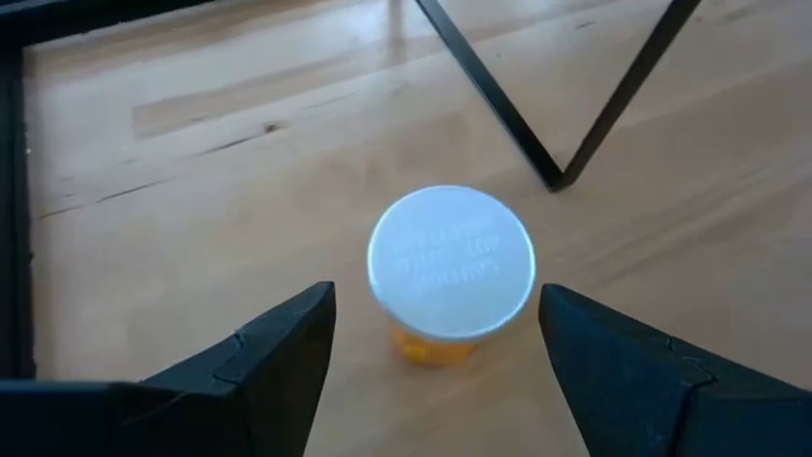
> How wide is the white cap at pixel <449, 254> where the fingers would close on it? Answer in a sentence.
The real width of the white cap at pixel <449, 254> is roughly 1.7 inches.
> Along the viewing direction, how far away is the white cap at pixel <449, 254>? Answer in a sentence.
From the lens, the white cap at pixel <449, 254> is about 4.3 inches away.
